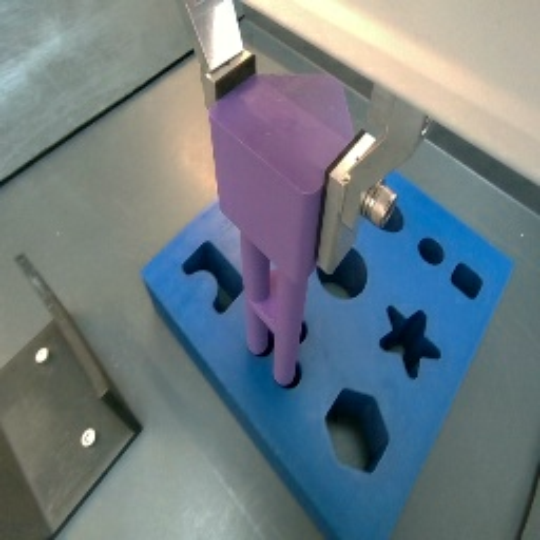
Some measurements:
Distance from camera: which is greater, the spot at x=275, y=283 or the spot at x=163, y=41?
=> the spot at x=163, y=41
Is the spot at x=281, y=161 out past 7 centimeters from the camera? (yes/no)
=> yes
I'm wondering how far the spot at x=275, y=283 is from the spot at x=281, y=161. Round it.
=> 9 centimeters
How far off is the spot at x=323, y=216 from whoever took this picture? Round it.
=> 12 centimeters
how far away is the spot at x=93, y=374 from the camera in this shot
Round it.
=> 21 centimeters
